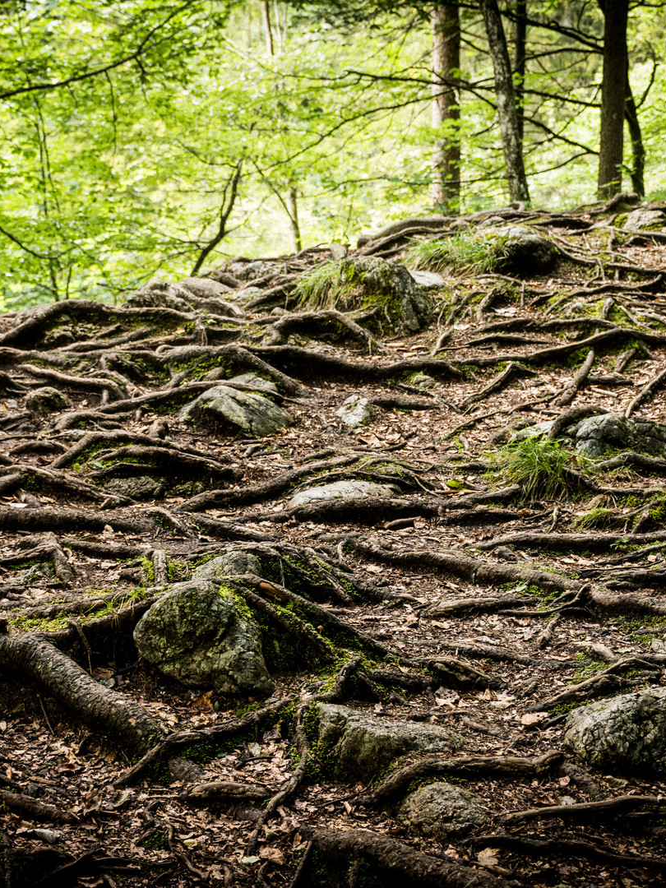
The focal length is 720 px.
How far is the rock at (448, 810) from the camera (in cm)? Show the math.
Edges: (396, 811), (488, 811)
Real size ≈ 38.5 cm
Size in pixels = 488 - 396 = 92 px
Distance = focal length * real size / size in pixels = 720 * 38.5 / 92 = 301.3 cm
